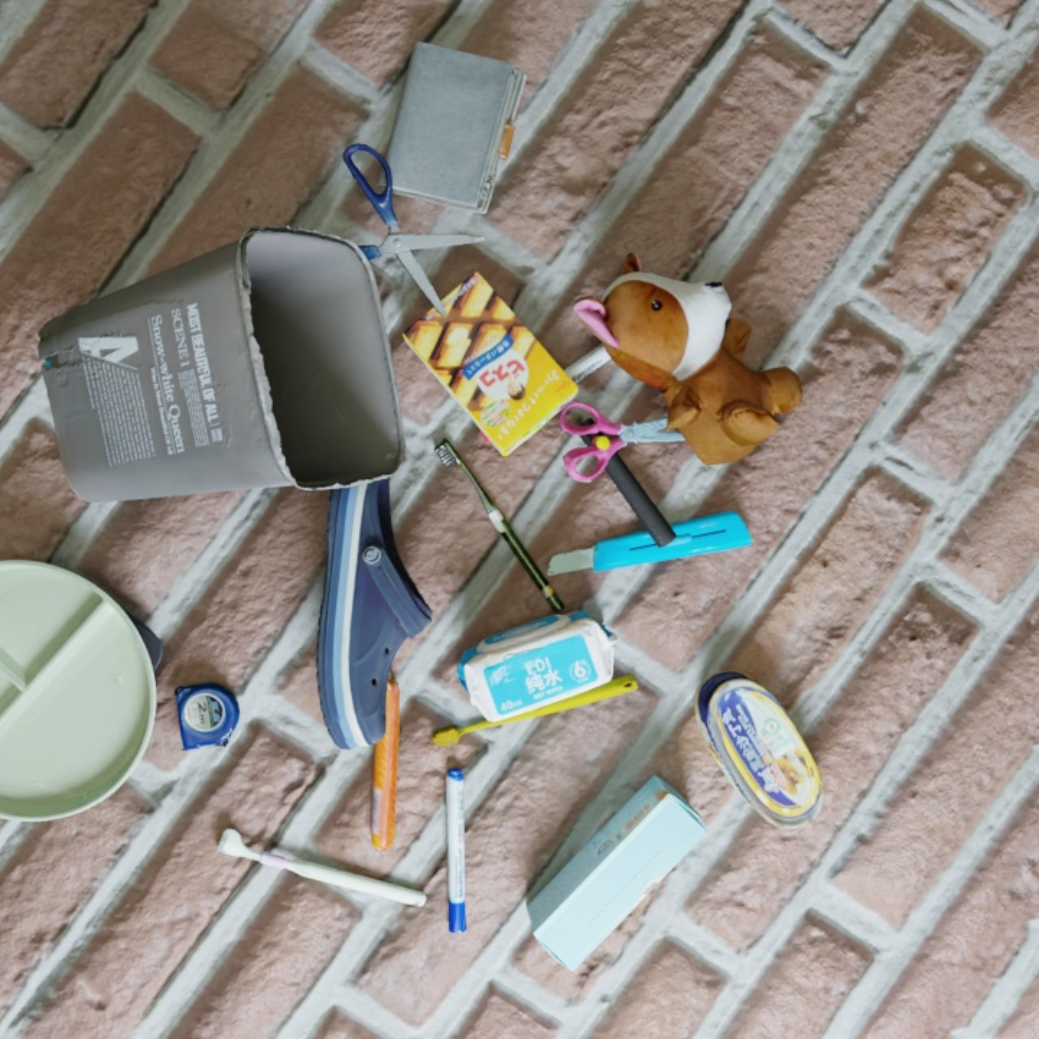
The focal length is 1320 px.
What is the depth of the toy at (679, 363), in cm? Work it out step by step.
Edges: (624, 261), (773, 434)
Real span across the line of sight ≈ 19.5 cm
Span in the image = √((773 − 624)² + (434 − 261)²) = 228 px
Depth = focal length × real span / span in the image = 1320 × 19.5 / 228 = 112.9 cm
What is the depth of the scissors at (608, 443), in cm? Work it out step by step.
Edges: (565, 432), (679, 432)
Real span across the line of sight ≈ 10.0 cm
Span in the image = 679 − 565 = 114 px
Depth = focal length × real span / span in the image = 1320 × 10.0 / 114 = 115.8 cm
